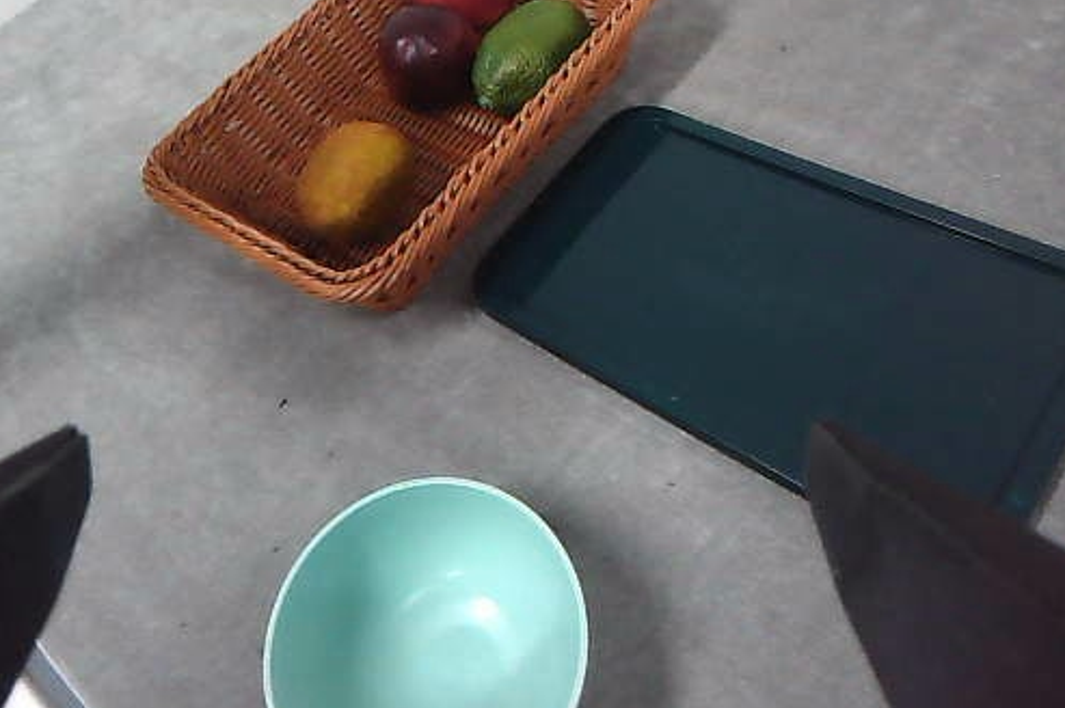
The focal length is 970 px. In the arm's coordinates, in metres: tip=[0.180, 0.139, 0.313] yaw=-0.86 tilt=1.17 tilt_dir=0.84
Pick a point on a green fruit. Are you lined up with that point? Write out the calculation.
Green fruit: at (526, 48)
Spot straight below the gripper: below the image
Gap right in the image ≈ -0.017 m
Gap up in the image ≈ 0.379 m
Image right, in the arm's axes = (cos(yaw), sin(yaw)) = (cos(-0.86), sin(-0.86)) = (0.652, -0.758)
Image up, in the arm's axes = (-sin(yaw), cos(yaw)) = (0.758, 0.652)
Move = gap right × image right + gap up × image up = -0.017 × (0.652, -0.758) + 0.379 × (0.758, 0.652) = (0.276, 0.260) m
Goal = tip + move = (0.180, 0.139) + (0.276, 0.260) = (0.456, 0.399) m
Distance to move = √(0.276² + 0.260²) = 0.379 m
Lined up (within 0.02 m)? 0.379 ≥ 0.02, so no
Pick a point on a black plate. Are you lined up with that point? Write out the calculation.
Black plate: at (800, 301)
Spot straight below the gripper: below the image
Gap right in the image ≈ 0.092 m
Gap up in the image ≈ 0.231 m
Image right, in the arm's axes = (cos(yaw), sin(yaw)) = (cos(-0.86), sin(-0.86)) = (0.652, -0.758)
Image up, in the arm's axes = (-sin(yaw), cos(yaw)) = (0.758, 0.652)
Move = gap right × image right + gap up × image up = 0.092 × (0.652, -0.758) + 0.231 × (0.758, 0.652) = (0.235, 0.081) m
Goal = tip + move = (0.180, 0.139) + (0.235, 0.081) = (0.415, 0.220) m
Distance to move = √(0.235² + 0.081²) = 0.249 m
Lined up (within 0.02 m)? 0.249 ≥ 0.02, so no
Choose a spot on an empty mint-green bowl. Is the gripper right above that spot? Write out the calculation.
Empty mint-green bowl: at (426, 614)
Spot straight below the gripper: below the image
Gap right in the image ≈ -0.088 m
Gap up in the image ≈ 0.103 m
Image right, in the arm's axes = (cos(yaw), sin(yaw)) = (cos(-0.86), sin(-0.86)) = (0.652, -0.758)
Image up, in the arm's axes = (-sin(yaw), cos(yaw)) = (0.758, 0.652)
Move = gap right × image right + gap up × image up = -0.088 × (0.652, -0.758) + 0.103 × (0.758, 0.652) = (0.021, 0.134) m
Goal = tip + move = (0.180, 0.139) + (0.021, 0.134) = (0.201, 0.273) m
Distance to move = √(0.021² + 0.134²) = 0.136 m
Lined up (within 0.02 m)? 0.136 ≥ 0.02, so no
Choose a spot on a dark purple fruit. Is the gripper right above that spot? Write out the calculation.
Dark purple fruit: at (426, 48)
Spot straight below the gripper: below the image
Gap right in the image ≈ -0.073 m
Gap up in the image ≈ 0.392 m
Image right, in the arm's axes = (cos(yaw), sin(yaw)) = (cos(-0.86), sin(-0.86)) = (0.652, -0.758)
Image up, in the arm's axes = (-sin(yaw), cos(yaw)) = (0.758, 0.652)
Move = gap right × image right + gap up × image up = -0.073 × (0.652, -0.758) + 0.392 × (0.758, 0.652) = (0.250, 0.311) m
Goal = tip + move = (0.180, 0.139) + (0.250, 0.311) = (0.430, 0.450) m
Distance to move = √(0.250² + 0.311²) = 0.399 m
Lined up (within 0.02 m)? 0.399 ≥ 0.02, so no
